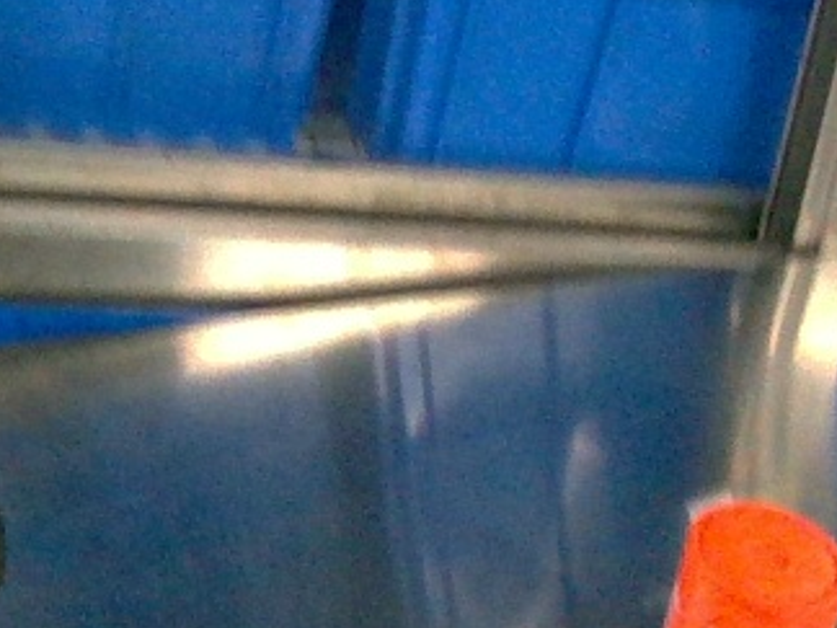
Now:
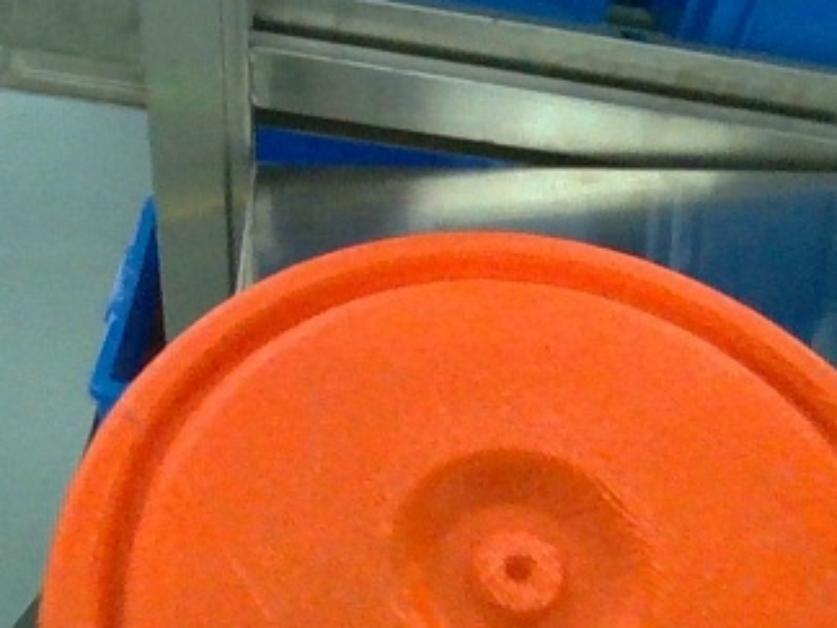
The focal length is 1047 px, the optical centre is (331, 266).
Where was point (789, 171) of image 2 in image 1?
[501, 288]
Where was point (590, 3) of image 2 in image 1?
[276, 129]
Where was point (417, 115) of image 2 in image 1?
[93, 271]
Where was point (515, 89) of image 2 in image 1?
[200, 229]
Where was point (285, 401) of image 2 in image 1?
moved
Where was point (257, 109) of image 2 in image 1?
out of view
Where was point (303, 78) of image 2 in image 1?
out of view
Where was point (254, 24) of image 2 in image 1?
out of view
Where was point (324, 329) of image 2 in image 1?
moved
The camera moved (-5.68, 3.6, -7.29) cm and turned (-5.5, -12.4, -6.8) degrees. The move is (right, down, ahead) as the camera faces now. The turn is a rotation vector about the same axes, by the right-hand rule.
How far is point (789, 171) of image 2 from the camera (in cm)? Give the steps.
Match in image 1: (501, 288)
Lens distortion: small
With the camera's turn undone = (501, 288) rotated by (5.5, 12.4, 6.8) degrees = (748, 221)
Disparity in y = 221 - 171 = 50 px
Pixels from centre = 221 - 266 = -45 px
Depth = (focal length * move down - pixels from centre * move ahead) / disparity = (1047 * 3.6 - (-45) * (-7.29)) / 50 = (3769.2 - 328.05) / 50 = 3441.15 / 50 = 68.8 cm
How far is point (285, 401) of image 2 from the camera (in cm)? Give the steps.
Match in image 1: it moved, so can't triangulate
Estimated depth: about 6.8 cm
